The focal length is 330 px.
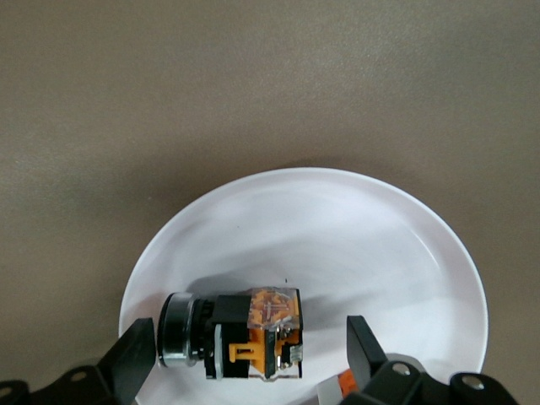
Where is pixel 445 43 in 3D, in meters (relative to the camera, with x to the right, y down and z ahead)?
(0.082, -0.075, 0.152)

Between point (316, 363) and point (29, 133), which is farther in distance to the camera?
point (316, 363)

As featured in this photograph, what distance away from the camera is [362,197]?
15.9 cm

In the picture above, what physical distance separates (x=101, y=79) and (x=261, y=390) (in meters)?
0.189

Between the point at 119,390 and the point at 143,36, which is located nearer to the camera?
the point at 119,390

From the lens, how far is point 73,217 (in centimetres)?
17.2

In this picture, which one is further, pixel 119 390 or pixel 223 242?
pixel 223 242

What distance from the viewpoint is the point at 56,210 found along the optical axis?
0.562ft

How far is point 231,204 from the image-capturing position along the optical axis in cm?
16.2

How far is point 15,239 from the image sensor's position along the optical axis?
175 mm

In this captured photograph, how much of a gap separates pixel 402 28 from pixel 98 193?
0.170 meters

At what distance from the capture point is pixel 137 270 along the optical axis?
162 mm

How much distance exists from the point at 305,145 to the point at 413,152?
54 mm

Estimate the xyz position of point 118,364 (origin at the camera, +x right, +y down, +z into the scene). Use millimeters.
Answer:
(-55, 57, 115)

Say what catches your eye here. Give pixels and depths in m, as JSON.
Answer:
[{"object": "white round plate", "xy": [405, 253], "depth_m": 0.169}, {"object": "small black orange-striped switch", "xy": [252, 335], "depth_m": 0.148}]

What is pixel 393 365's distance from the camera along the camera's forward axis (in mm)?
106

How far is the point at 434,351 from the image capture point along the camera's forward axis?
0.180m

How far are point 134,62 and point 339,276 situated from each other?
0.486 ft
